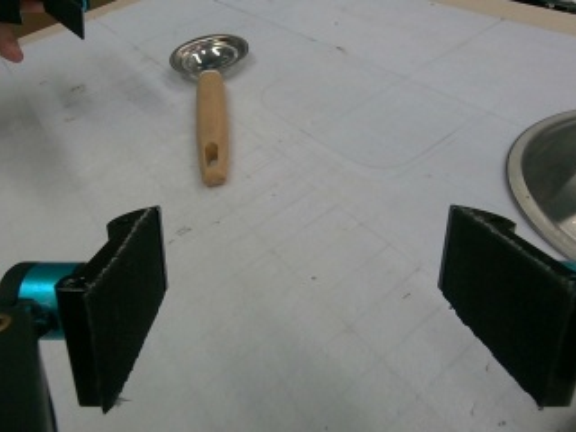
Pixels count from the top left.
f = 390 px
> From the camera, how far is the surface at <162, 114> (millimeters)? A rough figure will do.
319 mm
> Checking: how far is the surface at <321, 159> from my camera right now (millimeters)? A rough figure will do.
259 mm
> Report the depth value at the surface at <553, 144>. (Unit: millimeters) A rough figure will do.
241 mm
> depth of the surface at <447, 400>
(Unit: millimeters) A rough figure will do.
156 mm
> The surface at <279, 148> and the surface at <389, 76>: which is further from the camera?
the surface at <389, 76>
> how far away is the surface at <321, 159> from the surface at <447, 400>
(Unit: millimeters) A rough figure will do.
156 mm
